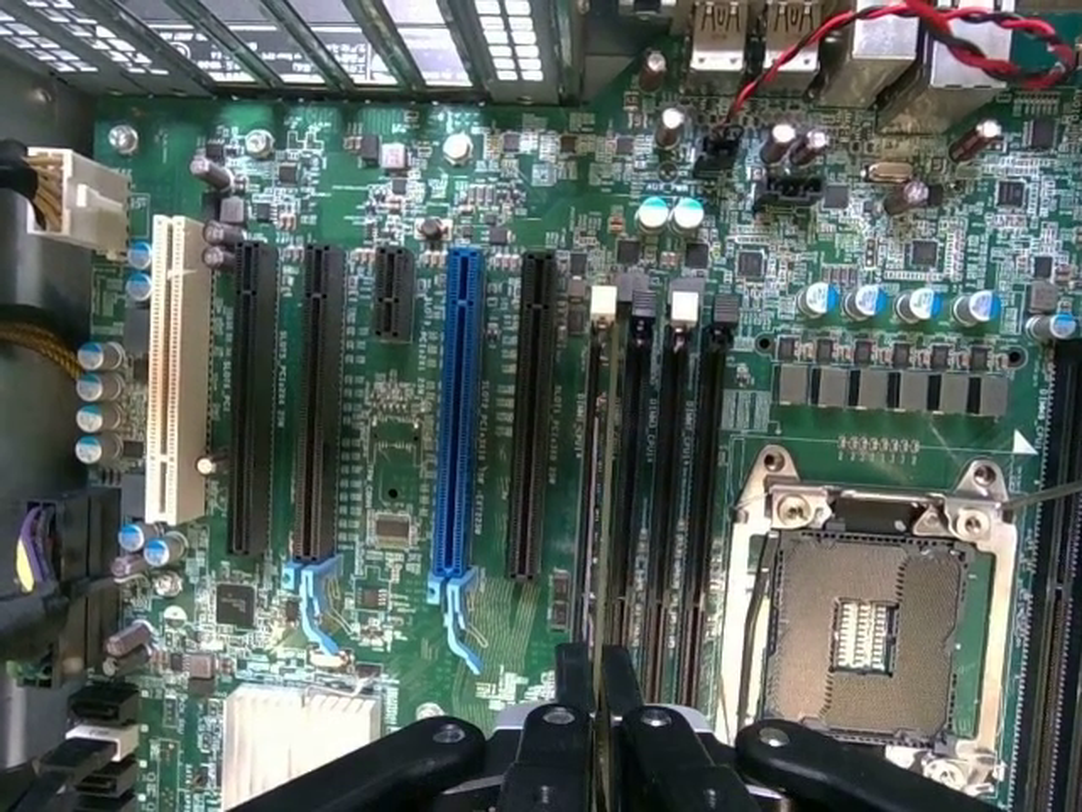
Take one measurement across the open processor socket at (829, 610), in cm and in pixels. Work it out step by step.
Real span ≈ 7.8 cm
Endpoints: (725, 600), (1009, 629)
Span in pixels = √((1009 - 725)² + (629 - 600)²) = 285 px
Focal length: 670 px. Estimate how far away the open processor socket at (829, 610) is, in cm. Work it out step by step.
Depth = focal length · real span / span in pixels = 670 · 7.8 / 285 = 18.3 cm
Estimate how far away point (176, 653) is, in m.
0.202
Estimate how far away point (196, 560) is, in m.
0.201
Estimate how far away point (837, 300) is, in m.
0.182
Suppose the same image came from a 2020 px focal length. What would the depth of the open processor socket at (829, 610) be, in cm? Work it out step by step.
Depth = focal length · real span / span in pixels = 2020 · 7.8 / 285 = 55.3 cm
